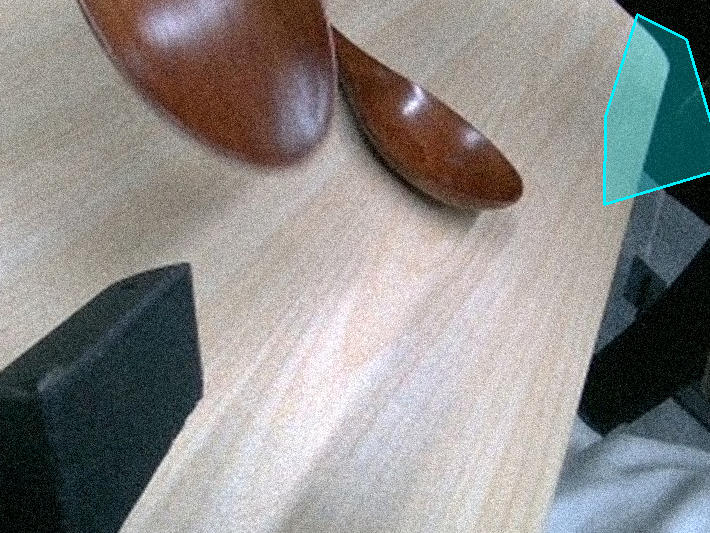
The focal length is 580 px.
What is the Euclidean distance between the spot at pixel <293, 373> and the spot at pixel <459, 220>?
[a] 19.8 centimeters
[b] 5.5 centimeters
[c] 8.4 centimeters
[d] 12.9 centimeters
[c] 8.4 centimeters
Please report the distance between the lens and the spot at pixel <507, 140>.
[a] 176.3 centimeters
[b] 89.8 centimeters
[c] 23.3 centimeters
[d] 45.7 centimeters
[c] 23.3 centimeters
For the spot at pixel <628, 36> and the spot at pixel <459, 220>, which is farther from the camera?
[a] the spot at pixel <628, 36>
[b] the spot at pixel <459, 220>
[a] the spot at pixel <628, 36>
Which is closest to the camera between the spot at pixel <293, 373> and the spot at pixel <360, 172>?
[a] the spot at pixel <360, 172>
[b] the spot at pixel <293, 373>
[b] the spot at pixel <293, 373>
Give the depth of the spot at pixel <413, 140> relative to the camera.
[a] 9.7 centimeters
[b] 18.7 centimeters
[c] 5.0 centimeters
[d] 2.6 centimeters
[b] 18.7 centimeters
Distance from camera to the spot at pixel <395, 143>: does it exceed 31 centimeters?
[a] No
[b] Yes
[a] No
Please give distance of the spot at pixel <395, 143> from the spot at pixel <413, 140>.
0.7 centimeters
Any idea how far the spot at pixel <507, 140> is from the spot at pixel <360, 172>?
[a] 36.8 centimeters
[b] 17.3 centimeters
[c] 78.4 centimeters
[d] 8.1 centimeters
[d] 8.1 centimeters
